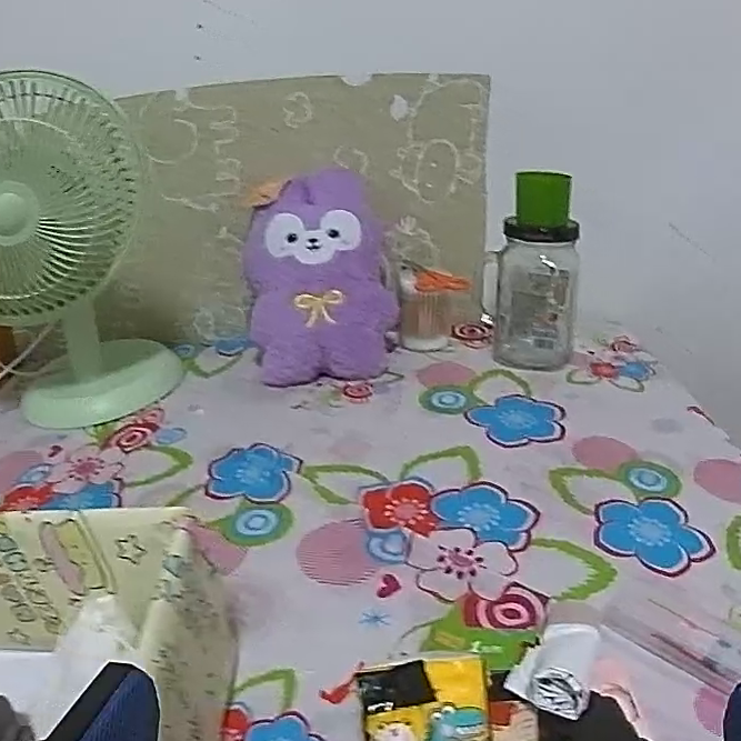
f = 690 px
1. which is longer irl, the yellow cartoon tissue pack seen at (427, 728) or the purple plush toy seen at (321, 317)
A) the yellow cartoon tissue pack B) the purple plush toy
B
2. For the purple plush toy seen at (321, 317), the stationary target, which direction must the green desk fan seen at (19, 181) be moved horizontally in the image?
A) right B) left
A
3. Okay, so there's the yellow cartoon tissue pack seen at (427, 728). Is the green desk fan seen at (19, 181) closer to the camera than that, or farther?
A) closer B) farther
B
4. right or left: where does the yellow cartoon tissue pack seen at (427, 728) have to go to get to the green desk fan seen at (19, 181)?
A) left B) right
A
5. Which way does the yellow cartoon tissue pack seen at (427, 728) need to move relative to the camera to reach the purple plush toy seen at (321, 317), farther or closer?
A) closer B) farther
B
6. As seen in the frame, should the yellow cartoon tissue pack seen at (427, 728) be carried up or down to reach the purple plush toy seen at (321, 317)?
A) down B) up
B
